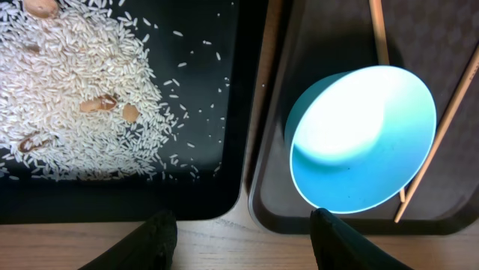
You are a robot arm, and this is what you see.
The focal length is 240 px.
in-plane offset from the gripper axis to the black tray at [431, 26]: right: 16.5 centimeters, up: 6.5 centimeters
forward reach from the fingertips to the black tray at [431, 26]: 15.8 centimeters
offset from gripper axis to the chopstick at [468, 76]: right: 21.6 centimeters, up: 2.2 centimeters
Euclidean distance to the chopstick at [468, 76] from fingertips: 26.9 centimeters
